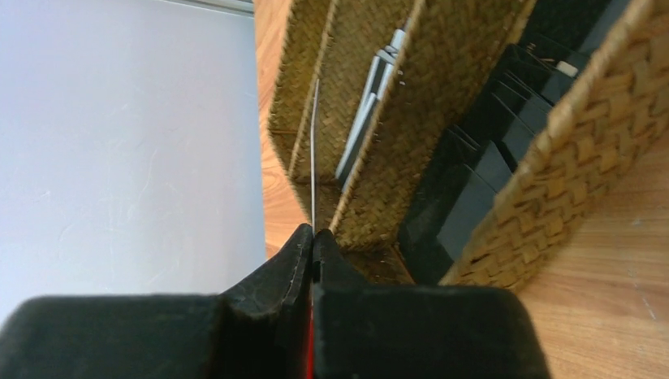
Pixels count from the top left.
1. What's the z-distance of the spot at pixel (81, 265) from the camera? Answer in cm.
52 cm.
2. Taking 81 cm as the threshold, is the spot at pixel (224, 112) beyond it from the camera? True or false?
False.
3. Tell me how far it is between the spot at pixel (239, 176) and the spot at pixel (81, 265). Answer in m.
0.28 m.
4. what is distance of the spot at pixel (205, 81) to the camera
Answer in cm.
62 cm.
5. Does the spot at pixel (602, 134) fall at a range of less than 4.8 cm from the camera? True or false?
False.
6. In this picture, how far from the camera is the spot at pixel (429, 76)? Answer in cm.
17 cm.
